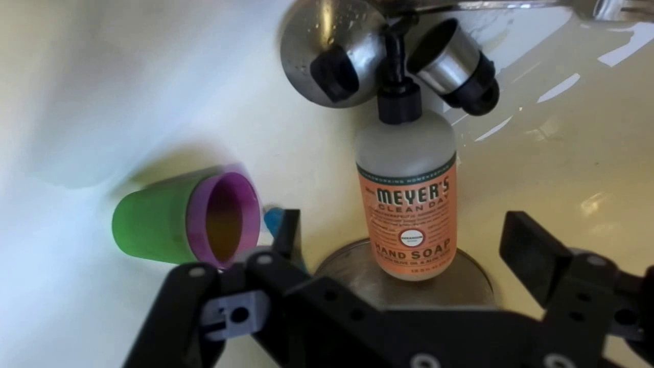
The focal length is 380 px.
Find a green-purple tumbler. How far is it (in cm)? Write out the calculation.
Location: (158, 224)
Edge pixels: (115, 241), (260, 207)
Size in the image = √((260 - 115)² + (241 - 207)²) = 149 px
Physical size ≈ 11.9 cm
Distance = focal length × physical size / size in the image = 380 × 11.9 / 149 = 30.3 cm
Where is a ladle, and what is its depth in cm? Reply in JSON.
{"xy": [304, 42], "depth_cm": 21.6}
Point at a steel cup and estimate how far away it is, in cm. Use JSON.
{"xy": [445, 61], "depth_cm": 20.2}
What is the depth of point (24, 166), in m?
0.294
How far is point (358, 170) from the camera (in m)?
0.239
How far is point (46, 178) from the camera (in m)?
0.305
